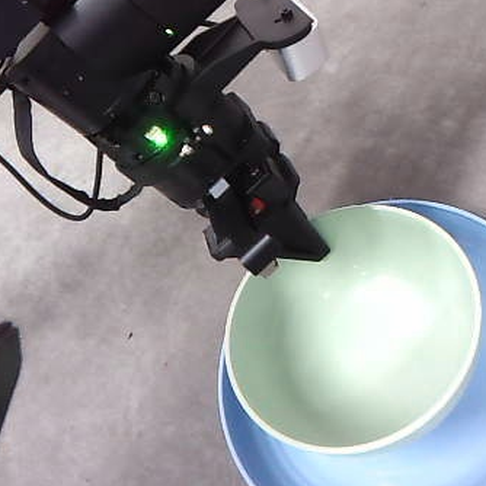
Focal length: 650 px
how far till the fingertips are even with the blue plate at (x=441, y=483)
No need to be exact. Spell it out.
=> Six inches
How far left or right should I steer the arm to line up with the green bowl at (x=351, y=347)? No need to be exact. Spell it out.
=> Right two inches
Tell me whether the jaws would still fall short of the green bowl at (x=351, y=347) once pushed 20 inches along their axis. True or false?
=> False
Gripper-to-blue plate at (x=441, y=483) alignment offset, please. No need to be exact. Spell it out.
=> Right four inches; down seven inches
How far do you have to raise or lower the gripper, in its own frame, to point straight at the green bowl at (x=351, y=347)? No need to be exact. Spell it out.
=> Down six inches
